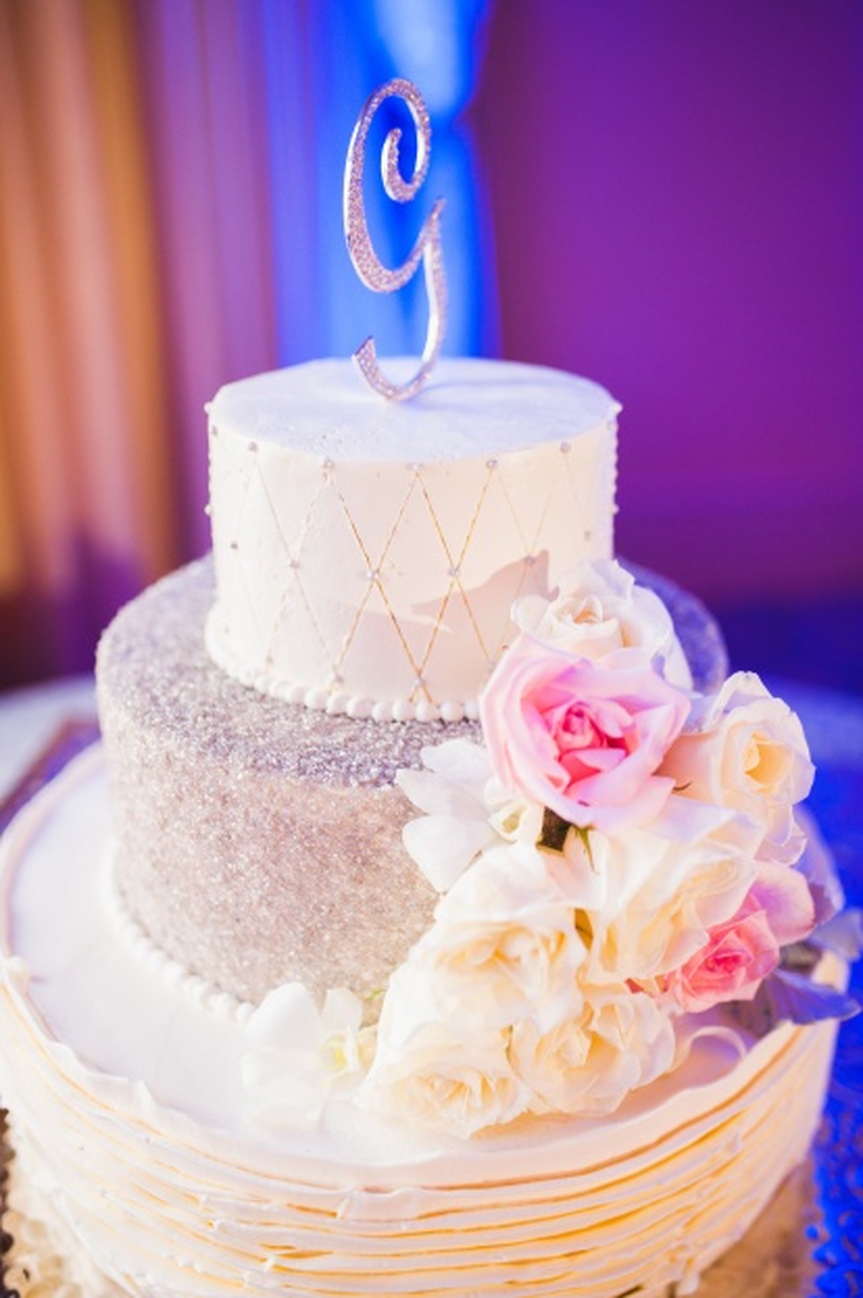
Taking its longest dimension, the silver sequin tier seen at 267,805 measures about nine inches.
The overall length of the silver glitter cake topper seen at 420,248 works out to five inches.
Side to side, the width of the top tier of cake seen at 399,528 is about six inches.
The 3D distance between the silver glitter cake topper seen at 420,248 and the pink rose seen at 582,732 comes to ten inches.
